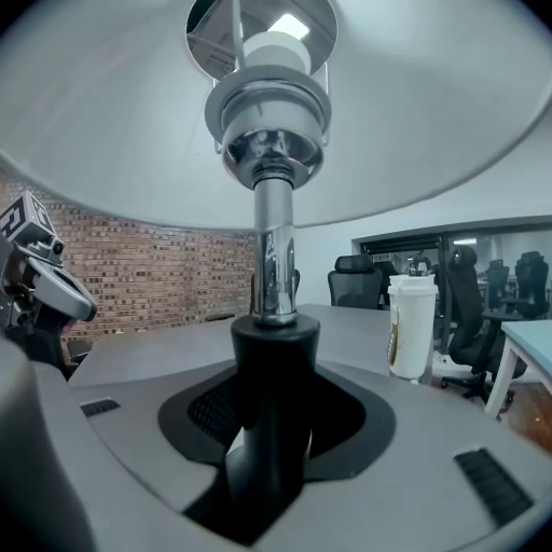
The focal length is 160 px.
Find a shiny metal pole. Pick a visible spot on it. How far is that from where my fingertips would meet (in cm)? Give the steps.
Where the fingertips would meet: at (270, 351), depth: about 10.7 cm
Shiny metal pole: at (275, 302), depth: about 6.9 cm
Forward = object depth - fingertip depth = 6.9 - 10.7 = -3.8 cm
Right of the fingertips: about 0.5 cm
Down from the fingertips: about -4.1 cm
Distance = sqrt(forward^2 + right^2 + down^2) = sqrt((-3.8)^2 + 0.5^2 + (-4.1)^2) = 5.6 cm
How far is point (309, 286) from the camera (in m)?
2.10
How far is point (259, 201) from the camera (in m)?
0.07
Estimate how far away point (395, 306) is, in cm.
24.1
